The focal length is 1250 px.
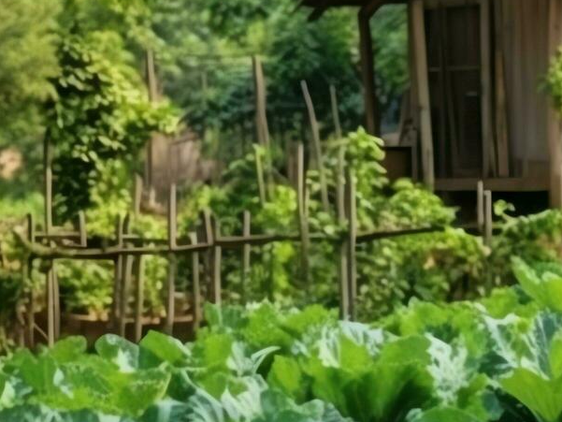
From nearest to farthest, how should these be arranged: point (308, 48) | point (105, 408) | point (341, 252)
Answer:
point (105, 408)
point (341, 252)
point (308, 48)

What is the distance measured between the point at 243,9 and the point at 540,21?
12.5 metres

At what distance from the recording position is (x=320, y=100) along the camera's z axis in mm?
23982

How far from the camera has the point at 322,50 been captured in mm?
23248

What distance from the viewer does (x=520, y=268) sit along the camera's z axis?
516 cm

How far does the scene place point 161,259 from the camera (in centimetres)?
1212

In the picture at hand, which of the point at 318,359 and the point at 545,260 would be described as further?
the point at 545,260

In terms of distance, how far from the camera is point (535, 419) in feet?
9.44

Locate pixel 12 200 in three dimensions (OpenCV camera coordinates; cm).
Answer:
(-562, -21, 2675)

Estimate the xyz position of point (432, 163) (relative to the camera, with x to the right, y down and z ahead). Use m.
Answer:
(1.66, -0.52, 13.66)

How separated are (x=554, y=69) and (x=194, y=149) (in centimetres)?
1497

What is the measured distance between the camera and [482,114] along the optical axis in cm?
1397

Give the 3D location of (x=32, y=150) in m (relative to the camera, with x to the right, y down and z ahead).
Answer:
(-5.28, -1.29, 27.13)

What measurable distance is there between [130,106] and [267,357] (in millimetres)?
9999

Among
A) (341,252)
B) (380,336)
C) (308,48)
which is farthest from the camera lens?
(308,48)

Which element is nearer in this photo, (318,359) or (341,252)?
(318,359)

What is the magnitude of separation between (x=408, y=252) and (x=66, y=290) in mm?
3885

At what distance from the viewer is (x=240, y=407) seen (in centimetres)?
248

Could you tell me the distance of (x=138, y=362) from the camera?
375 cm

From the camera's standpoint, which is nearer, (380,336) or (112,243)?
(380,336)

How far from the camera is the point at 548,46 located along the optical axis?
12.5 metres

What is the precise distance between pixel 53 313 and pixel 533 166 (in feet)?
19.8

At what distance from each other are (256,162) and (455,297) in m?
1.98
